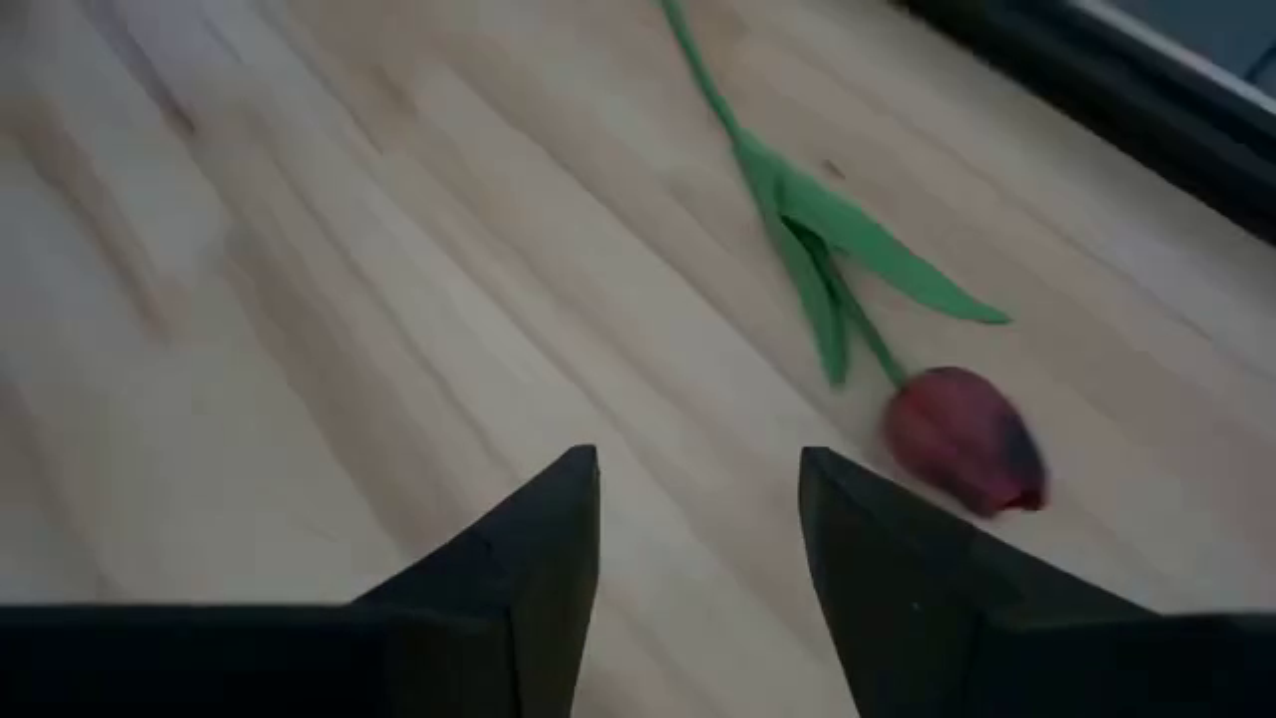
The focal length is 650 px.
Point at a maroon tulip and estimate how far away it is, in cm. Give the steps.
Pixel: (965, 439)
Edge pixels: (944, 490), (1003, 395)
Apparent size = √((1003 - 944)² + (490 - 395)²) = 112 px
True size ≈ 3.1 cm
Depth = focal length × true size / apparent size = 650 × 3.1 / 112 = 18.0 cm
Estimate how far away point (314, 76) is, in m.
0.304
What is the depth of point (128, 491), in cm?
27.1
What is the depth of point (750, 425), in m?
0.221
